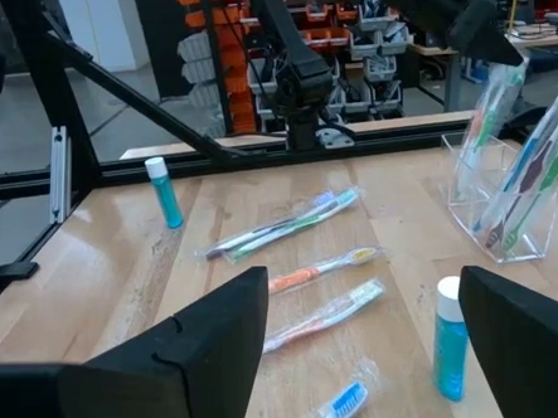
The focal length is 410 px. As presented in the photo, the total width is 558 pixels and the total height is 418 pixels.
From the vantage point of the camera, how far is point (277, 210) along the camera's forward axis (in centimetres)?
55.5

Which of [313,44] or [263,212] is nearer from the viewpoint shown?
[263,212]

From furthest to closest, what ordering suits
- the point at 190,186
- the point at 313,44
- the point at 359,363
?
the point at 313,44 > the point at 190,186 > the point at 359,363

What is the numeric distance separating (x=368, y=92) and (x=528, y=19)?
1.337 metres

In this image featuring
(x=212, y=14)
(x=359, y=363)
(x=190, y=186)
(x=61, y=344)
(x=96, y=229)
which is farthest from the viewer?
(x=212, y=14)

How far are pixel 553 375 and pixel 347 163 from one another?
0.618 m

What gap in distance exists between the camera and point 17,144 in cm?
351.6

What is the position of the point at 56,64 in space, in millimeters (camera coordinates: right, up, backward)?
(-313, 204, -613)

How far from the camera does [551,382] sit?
6.5 cm

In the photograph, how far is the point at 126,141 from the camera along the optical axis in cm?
355.0

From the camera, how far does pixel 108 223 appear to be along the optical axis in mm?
588

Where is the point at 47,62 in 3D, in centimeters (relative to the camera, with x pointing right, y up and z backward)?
(-32.4, 20.7, -61.1)

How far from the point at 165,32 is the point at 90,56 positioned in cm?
371.6

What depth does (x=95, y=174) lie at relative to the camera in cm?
69.5

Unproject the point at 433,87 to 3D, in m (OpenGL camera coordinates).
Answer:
(1.370, 1.073, -3.461)

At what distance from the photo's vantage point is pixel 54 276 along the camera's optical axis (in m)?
0.488

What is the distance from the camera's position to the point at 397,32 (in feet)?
6.709

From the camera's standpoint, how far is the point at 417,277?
39.4 cm

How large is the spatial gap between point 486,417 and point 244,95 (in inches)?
102.18

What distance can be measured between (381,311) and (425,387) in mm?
84

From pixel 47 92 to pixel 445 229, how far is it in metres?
0.589

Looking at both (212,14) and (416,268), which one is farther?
(212,14)
